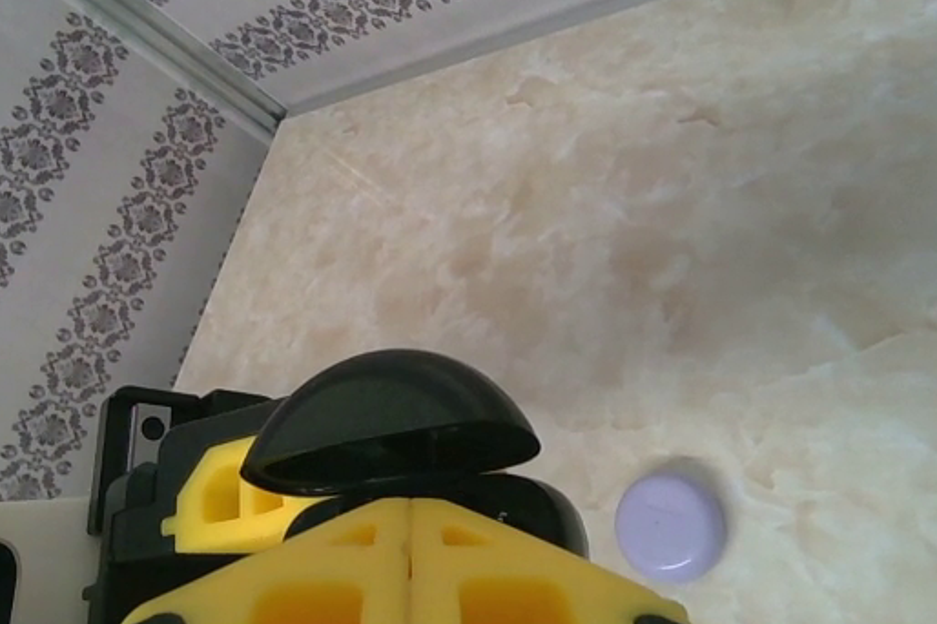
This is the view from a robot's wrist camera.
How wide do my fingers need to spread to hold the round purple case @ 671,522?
Something like 5.3 centimetres.
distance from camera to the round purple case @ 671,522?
Looks like 32.4 centimetres.
